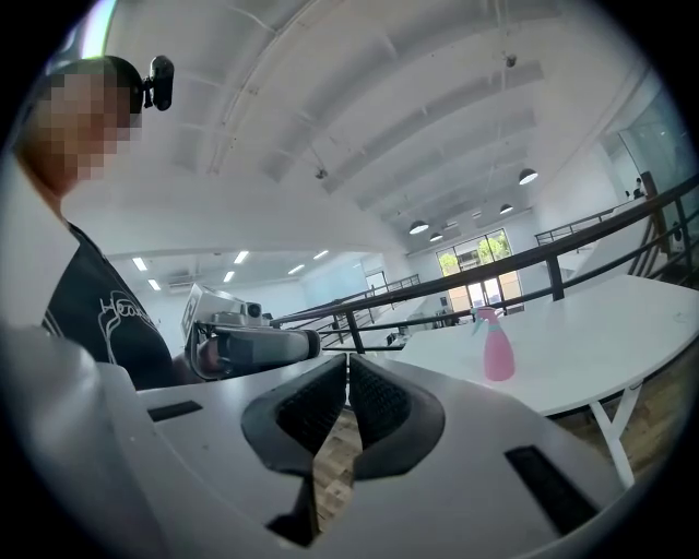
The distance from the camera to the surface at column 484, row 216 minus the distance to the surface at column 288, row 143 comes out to 3.4 m.
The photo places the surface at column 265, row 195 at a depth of 2.8 m.
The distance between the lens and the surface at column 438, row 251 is 7.2 m.
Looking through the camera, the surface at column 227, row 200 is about 2.2 m away.
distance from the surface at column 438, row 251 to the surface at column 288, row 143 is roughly 7.3 m
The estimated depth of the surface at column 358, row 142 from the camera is 2.9 m.
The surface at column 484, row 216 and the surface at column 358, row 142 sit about 6.4 m from each other.
